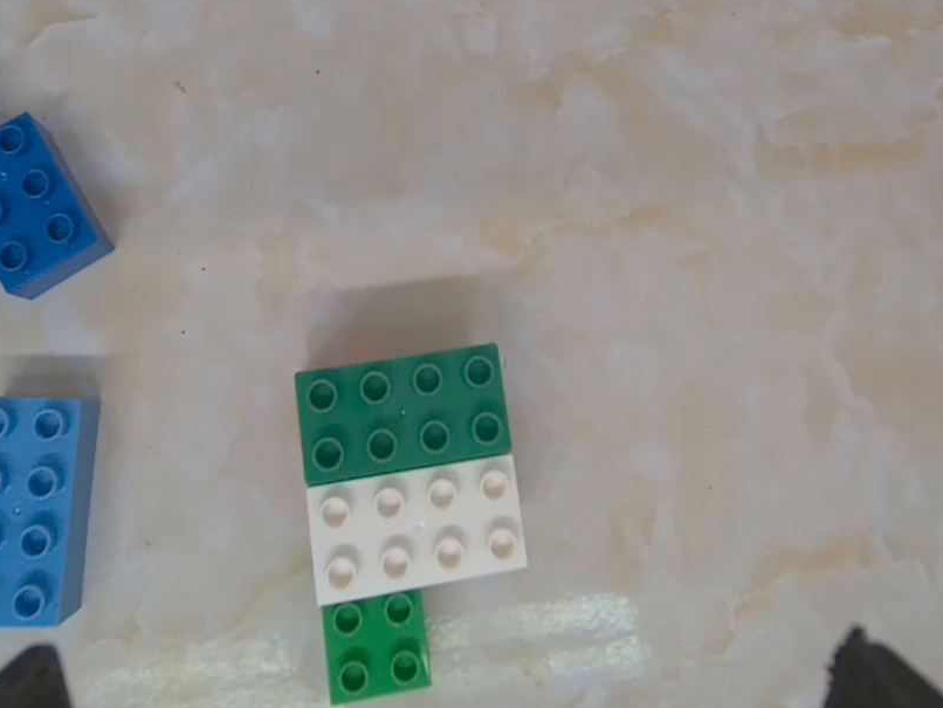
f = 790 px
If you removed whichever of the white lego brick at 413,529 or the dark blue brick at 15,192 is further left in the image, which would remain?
the white lego brick
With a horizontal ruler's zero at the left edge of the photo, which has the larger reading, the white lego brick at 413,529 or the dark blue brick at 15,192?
the white lego brick
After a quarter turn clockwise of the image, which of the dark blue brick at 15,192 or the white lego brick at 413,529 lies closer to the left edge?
the white lego brick
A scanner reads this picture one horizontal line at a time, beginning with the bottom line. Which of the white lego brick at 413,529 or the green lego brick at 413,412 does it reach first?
the white lego brick
